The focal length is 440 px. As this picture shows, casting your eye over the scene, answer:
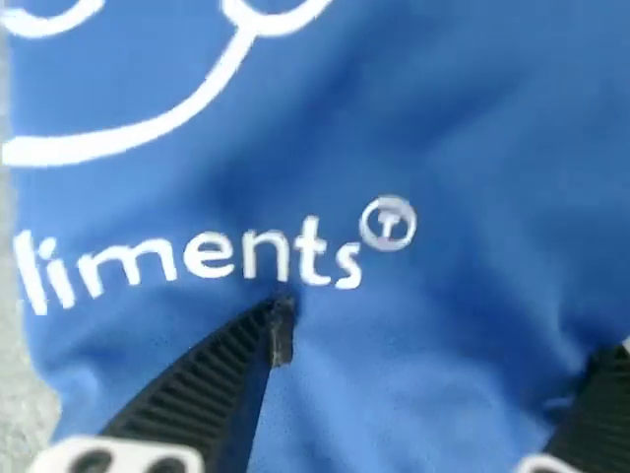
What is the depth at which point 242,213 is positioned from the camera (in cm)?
11.4

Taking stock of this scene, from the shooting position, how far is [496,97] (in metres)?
0.10

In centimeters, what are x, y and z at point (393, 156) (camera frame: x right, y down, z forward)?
(1.6, -1.9, 10.6)

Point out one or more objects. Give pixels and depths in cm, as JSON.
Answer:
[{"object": "blue shirt", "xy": [393, 129], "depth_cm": 10.4}]

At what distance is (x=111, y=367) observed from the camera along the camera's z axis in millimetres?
132

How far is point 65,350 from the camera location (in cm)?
13.0

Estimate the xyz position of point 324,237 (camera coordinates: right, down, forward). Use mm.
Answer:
(0, 0, 115)

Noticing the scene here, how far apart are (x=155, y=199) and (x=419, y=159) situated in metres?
0.07

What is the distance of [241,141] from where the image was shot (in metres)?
0.11

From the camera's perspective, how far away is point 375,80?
0.10 meters

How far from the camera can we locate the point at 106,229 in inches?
4.59

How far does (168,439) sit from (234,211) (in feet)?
0.18

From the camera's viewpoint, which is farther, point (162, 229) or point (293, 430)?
point (293, 430)

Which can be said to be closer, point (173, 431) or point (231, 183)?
point (173, 431)

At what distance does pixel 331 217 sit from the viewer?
0.371 feet

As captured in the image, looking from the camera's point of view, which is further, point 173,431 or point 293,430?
point 293,430

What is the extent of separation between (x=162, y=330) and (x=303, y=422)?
0.166 ft

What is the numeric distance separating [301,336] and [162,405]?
0.153 feet
